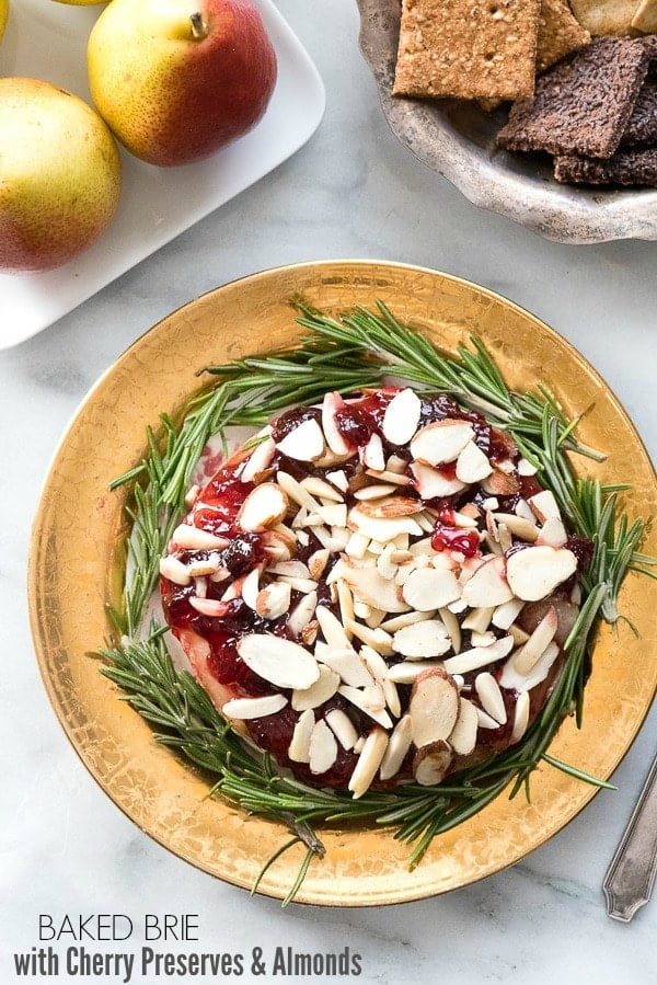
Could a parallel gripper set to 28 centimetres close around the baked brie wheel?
Yes
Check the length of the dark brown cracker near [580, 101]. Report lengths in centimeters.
5 centimetres
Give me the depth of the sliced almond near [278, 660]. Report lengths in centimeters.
38 centimetres
